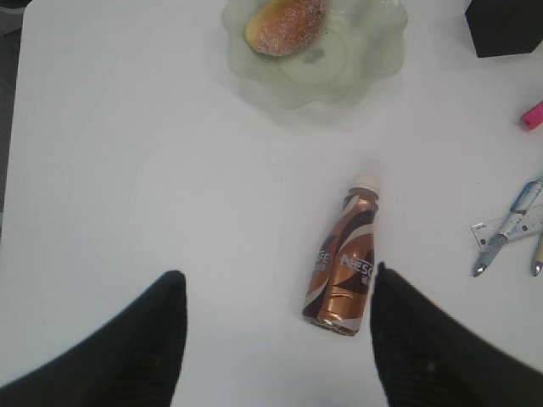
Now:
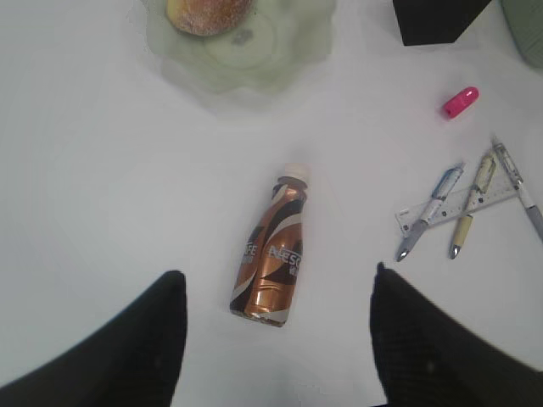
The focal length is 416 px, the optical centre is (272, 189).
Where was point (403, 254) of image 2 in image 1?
[480, 270]
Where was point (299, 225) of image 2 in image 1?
[370, 235]
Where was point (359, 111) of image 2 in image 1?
[431, 123]
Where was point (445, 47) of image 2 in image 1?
[521, 57]
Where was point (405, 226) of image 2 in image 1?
[482, 240]
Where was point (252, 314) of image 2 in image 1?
[325, 320]
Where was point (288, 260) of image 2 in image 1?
[360, 269]
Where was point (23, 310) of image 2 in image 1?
[115, 307]
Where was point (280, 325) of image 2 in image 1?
[353, 333]
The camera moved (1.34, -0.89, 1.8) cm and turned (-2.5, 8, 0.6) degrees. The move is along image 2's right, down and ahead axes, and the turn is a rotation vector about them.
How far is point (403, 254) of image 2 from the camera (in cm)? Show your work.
In image 1: (480, 270)
Lens distortion: small
With the camera's turn undone = (480, 270) rotated by (2.5, -8, -0.6) degrees = (411, 246)
Disparity in x = 411 - 403 = 8 px, too small to triangulate
Estimated depth: about 46.0 cm
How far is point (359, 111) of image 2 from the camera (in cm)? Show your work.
In image 1: (431, 123)
Lens distortion: small
With the camera's turn undone = (431, 123) rotated by (2.5, -8, -0.6) degrees = (368, 106)
Disparity in x = 368 - 359 = 9 px, too small to triangulate
Estimated depth: about 50.8 cm
